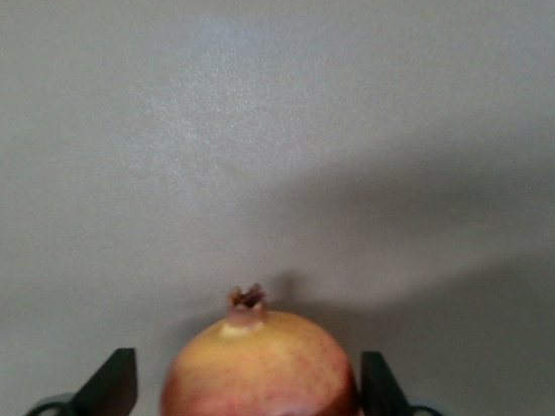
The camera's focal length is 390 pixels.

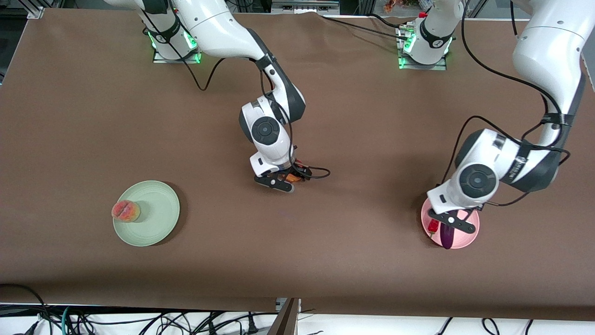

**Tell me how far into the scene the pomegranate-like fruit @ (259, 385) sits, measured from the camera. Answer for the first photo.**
Looks like 0.124 m.

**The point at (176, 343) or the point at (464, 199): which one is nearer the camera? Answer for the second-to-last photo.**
The point at (464, 199), it seems.

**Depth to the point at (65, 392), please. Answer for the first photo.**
Around 0.206 m.

